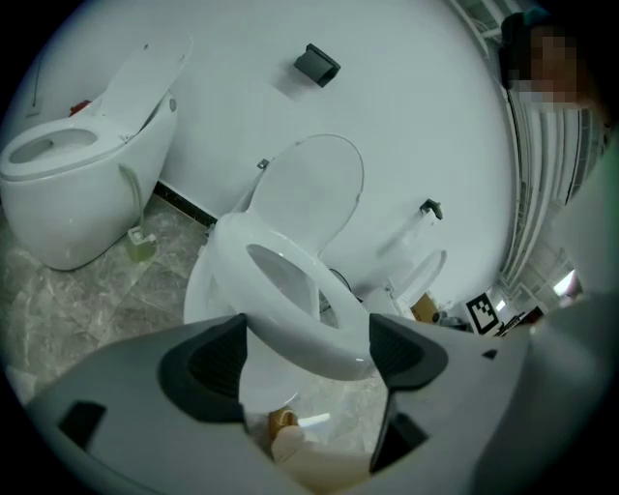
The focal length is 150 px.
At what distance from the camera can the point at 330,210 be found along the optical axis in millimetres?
528

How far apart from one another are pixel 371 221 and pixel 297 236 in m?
0.607

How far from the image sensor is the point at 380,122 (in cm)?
57.4

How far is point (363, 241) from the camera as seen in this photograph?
1.005 metres

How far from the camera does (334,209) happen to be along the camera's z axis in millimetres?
529

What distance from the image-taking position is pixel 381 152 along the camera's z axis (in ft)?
2.194

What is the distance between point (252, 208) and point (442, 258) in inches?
52.53

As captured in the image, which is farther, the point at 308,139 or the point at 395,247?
the point at 395,247

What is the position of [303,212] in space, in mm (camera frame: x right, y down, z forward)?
(-23, -125, 512)

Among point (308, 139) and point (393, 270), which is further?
point (393, 270)

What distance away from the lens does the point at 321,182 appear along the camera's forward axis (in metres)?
0.481

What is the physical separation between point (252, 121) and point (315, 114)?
0.299 metres

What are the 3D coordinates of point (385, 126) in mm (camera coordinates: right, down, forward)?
(399, -638, 586)

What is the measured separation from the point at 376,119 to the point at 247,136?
2.154 ft

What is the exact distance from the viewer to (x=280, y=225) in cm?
51.3

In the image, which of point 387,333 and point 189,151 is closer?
point 387,333

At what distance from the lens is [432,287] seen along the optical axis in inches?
60.87
